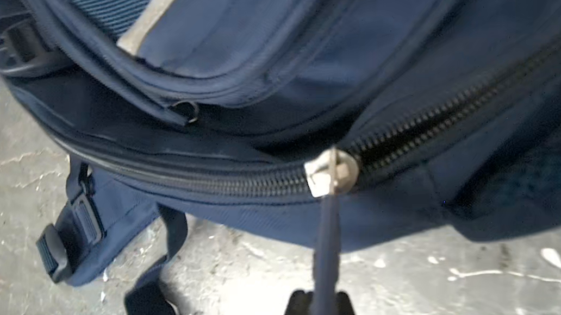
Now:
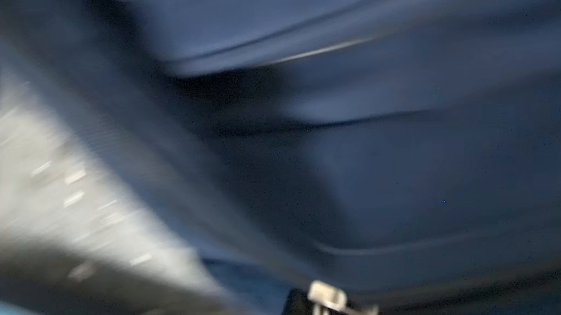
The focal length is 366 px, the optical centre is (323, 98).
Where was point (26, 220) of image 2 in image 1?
[64, 313]
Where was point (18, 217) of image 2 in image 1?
[58, 311]
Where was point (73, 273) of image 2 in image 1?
out of view
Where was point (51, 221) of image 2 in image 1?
out of view
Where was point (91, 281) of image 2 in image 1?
out of view
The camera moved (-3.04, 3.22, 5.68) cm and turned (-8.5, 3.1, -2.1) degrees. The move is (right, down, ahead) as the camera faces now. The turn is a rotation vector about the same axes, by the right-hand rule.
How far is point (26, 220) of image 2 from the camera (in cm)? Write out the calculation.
Match in image 1: (64, 313)
Lens distortion: small, but non-square pixels can throw off triangulation
Depth by eye ≈ 22.1 cm
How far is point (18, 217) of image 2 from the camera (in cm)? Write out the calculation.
Match in image 1: (58, 311)
Lens distortion: small, but non-square pixels can throw off triangulation
Depth by eye ≈ 22.3 cm
